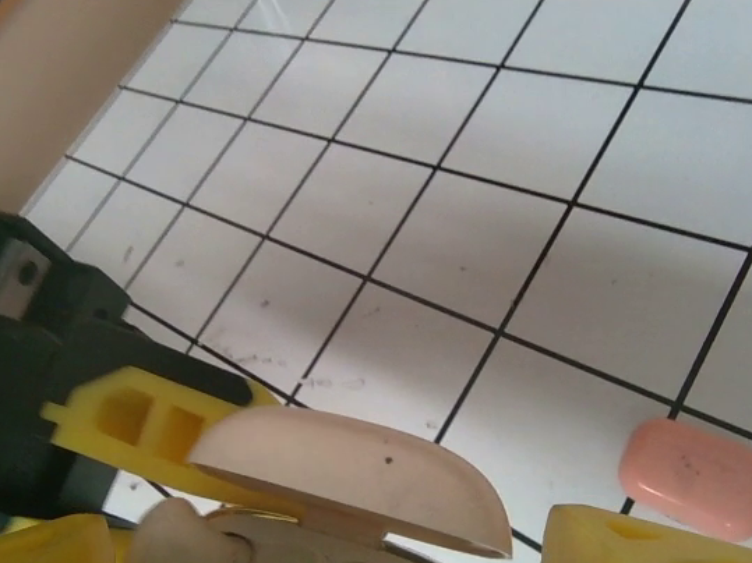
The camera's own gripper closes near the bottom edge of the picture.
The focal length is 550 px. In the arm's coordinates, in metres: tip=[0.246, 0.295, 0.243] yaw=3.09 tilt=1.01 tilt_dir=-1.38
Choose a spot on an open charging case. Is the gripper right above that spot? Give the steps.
Open charging case: at (348, 477)
Spot straight below the gripper: (333, 542)
Error right in the image ≈ 0.008 m
Error up in the image ≈ 0.007 m
Image right, in the arm's axes = (cos(yaw), sin(yaw)) = (cos(3.09), sin(3.09)) = (-0.999, 0.052)
Image up, in the arm's axes = (-sin(yaw), cos(yaw)) = (-0.052, -0.999)
Move = error right * image right + error up * image up = 0.008 * (-0.999, 0.052) + 0.007 * (-0.052, -0.999) = (-0.008, -0.007) m
Goal = tip + move = (0.246, 0.295) + (-0.008, -0.007) = (0.238, 0.288) m
Length of the move = sqrt((-0.008)^2 + (-0.007)^2) = 0.011 m
Lined up (within 0.02 m)? 0.011 < 0.02, so yes
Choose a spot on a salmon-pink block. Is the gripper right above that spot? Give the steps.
Salmon-pink block: at (689, 477)
Spot straight below the gripper: (333, 542)
Error right in the image ≈ 0.103 m
Error up in the image ≈ 0.048 m
Image right, in the arm's axes = (cos(yaw), sin(yaw)) = (cos(3.09), sin(3.09)) = (-0.999, 0.052)
Image up, in the arm's axes = (-sin(yaw), cos(yaw)) = (-0.052, -0.999)
Move = error right * image right + error up * image up = 0.103 * (-0.999, 0.052) + 0.048 * (-0.052, -0.999) = (-0.105, -0.043) m
Goal = tip + move = (0.246, 0.295) + (-0.105, -0.043) = (0.141, 0.252) m
Length of the move = sqrt((-0.105)^2 + (-0.043)^2) = 0.113 m
Lined up (within 0.02 m)? 0.113 >= 0.02, so no
